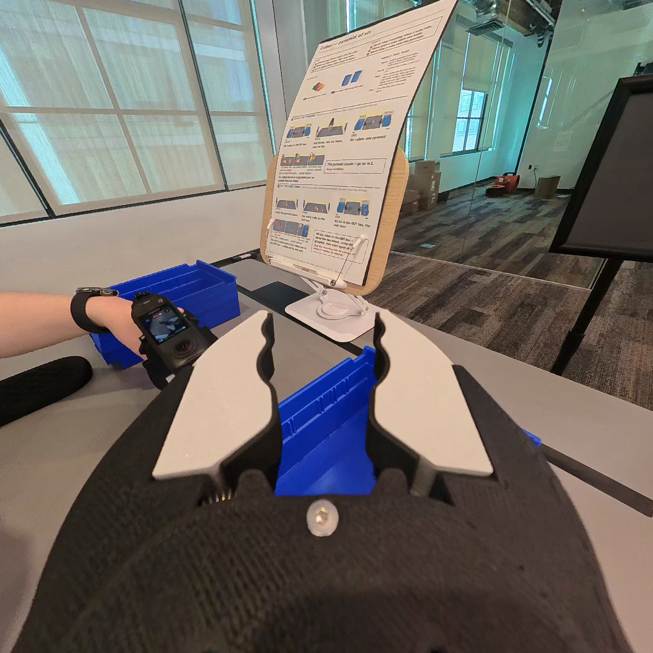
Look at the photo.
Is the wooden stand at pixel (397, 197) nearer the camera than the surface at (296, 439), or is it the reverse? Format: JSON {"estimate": "surface at (296, 439)"}
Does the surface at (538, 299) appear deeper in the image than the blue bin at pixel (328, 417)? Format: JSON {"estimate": true}
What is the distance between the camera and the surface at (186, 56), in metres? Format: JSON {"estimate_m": 2.46}
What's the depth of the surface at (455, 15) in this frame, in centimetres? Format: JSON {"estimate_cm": 427}
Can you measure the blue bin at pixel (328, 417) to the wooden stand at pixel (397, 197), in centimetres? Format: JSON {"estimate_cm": 33}
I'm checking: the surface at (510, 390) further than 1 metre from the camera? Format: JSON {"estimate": false}
